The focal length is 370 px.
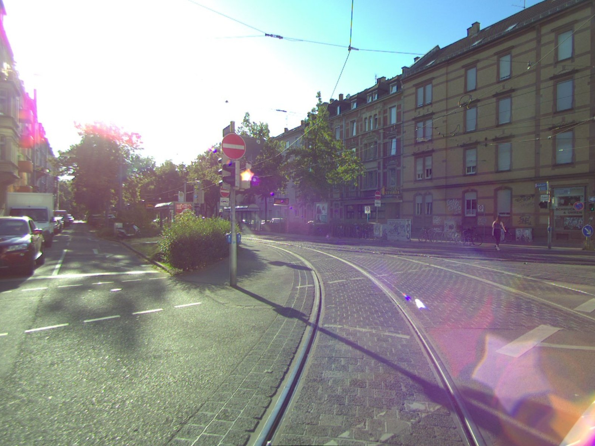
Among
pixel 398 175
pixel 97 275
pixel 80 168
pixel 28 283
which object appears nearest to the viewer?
pixel 28 283

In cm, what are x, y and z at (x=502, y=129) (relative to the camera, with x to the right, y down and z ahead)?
(1740, -763, 3067)

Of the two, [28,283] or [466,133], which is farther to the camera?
[466,133]

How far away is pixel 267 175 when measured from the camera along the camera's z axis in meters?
44.6

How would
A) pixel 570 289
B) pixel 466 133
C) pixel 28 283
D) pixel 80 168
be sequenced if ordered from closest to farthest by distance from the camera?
pixel 570 289 < pixel 28 283 < pixel 466 133 < pixel 80 168

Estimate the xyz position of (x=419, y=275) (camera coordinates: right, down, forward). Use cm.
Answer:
(301, 126, 903)

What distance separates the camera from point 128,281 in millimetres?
9101

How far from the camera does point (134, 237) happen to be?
2700cm

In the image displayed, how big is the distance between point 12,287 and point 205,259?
5050 mm

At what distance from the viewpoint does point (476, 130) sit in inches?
1289

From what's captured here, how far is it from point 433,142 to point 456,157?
3154 millimetres

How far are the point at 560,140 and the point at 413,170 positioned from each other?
14102mm

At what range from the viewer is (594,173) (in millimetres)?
24987

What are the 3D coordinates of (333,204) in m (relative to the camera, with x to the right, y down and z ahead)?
(5.09, -2.51, 51.95)

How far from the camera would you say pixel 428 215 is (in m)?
37.6

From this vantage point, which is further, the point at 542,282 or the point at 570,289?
the point at 542,282

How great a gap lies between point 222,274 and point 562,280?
27.5ft

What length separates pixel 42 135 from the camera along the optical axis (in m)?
77.7

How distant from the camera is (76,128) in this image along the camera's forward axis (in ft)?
156

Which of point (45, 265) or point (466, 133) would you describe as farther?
point (466, 133)

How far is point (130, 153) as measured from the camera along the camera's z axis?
49.3 meters

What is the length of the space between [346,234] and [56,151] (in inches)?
1578

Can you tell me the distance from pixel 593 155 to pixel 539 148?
3675 millimetres
